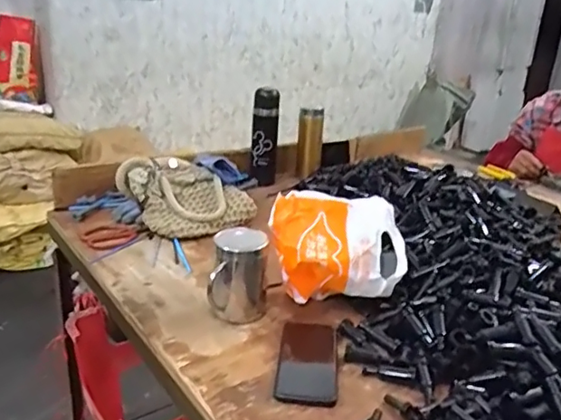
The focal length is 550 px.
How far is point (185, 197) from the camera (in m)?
1.059
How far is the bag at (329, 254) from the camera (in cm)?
83.6
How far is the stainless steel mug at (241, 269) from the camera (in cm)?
79.3
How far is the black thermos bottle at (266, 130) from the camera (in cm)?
134.0
